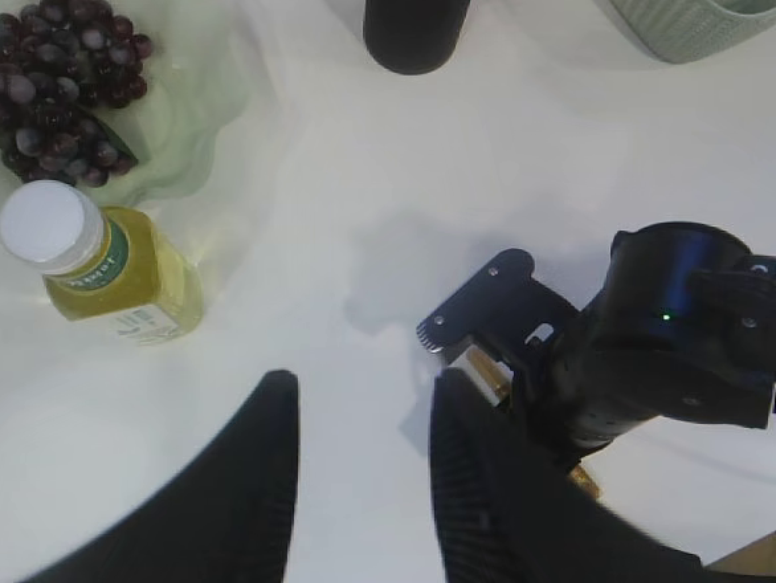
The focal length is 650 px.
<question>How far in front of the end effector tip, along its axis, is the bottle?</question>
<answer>20.0 cm</answer>
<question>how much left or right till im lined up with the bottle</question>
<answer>12.6 cm to the left</answer>
